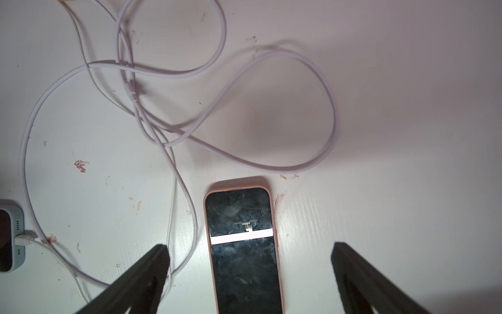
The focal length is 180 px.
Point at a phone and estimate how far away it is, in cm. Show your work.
Pixel: (238, 208)
Endpoints: (210, 255), (277, 248)
Apparent size = sqrt((277 - 210)^2 + (255 - 248)^2) = 67 px
Real size ≈ 7.4 cm
Distance = focal length * real size / apparent size = 180 * 7.4 / 67 = 19.9 cm
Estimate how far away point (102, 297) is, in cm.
6.2
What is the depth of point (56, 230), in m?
0.210
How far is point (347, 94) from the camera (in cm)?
18.6
